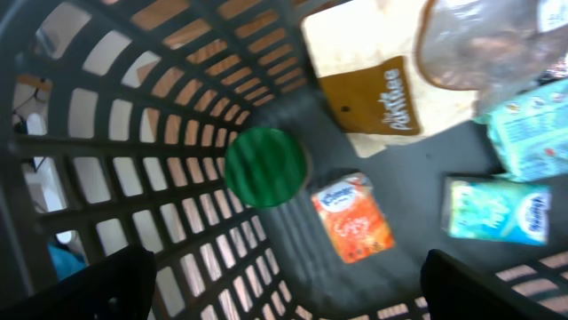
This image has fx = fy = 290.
Operator: Would the teal packet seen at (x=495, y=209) be too wide for fingers opened to 8cm? Answer yes or no.
Robot: No
Operator: Is the lid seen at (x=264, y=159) wider than a width of 3cm? Answer yes or no.
Robot: Yes
Operator: To bring the beige pouch to the lid, is the motion to the right or to the left in the image?
Robot: Left
Operator: is the teal packet left or right of the beige pouch in this picture?
Robot: Right
Operator: Using the lid as the anchor, which vertical direction in the image is the teal packet? Answer up or down.
Robot: Down
Operator: As seen in the frame, should the lid be carried up or down to reach the beige pouch?
Robot: Up
